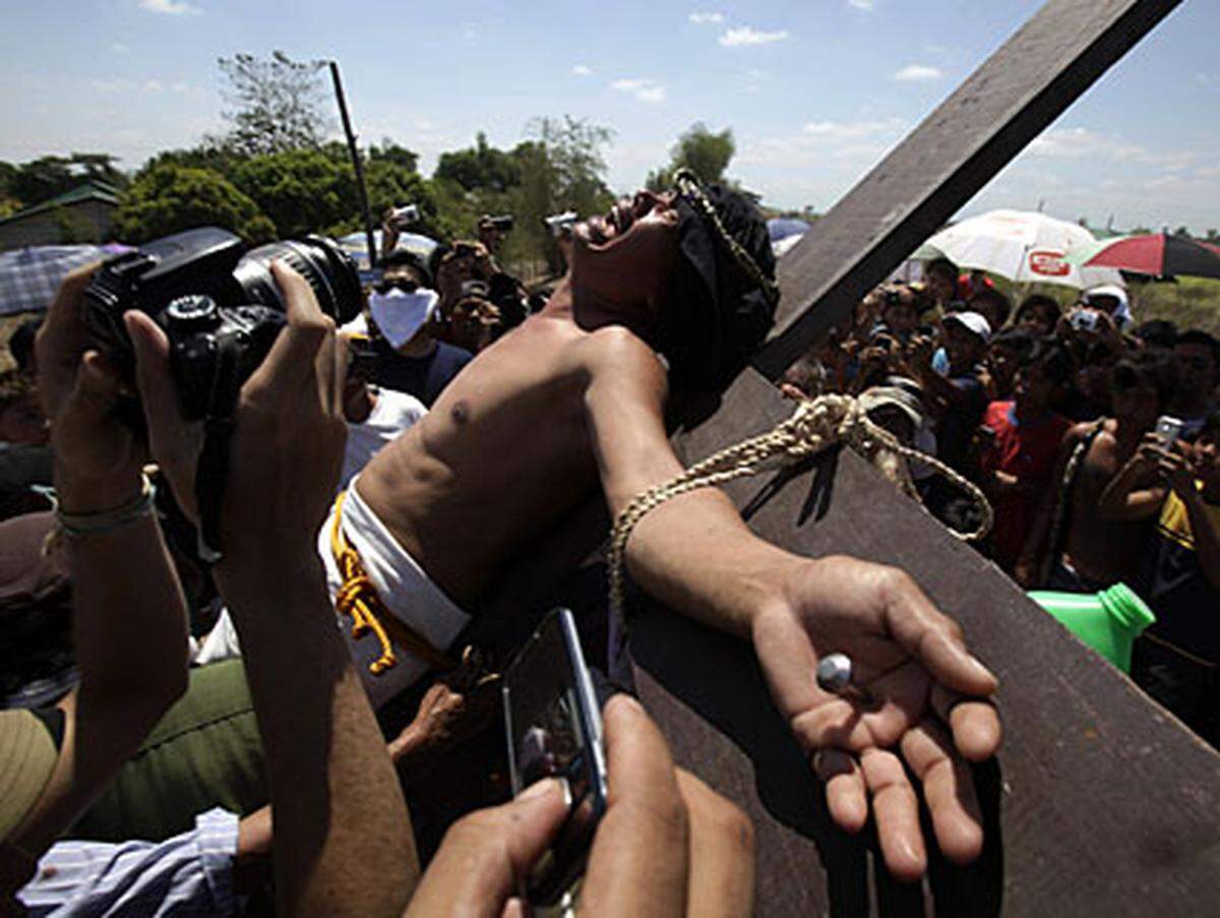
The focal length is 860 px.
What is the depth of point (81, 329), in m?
0.560
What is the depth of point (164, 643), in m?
0.633
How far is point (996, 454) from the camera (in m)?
1.679
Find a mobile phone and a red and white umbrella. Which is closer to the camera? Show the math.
Mobile phone: pixel (556, 743), depth: about 35.6 cm
Red and white umbrella: pixel (1023, 249), depth: about 366.2 cm
Depths: 35.6 < 366.2
Closer to the camera: mobile phone
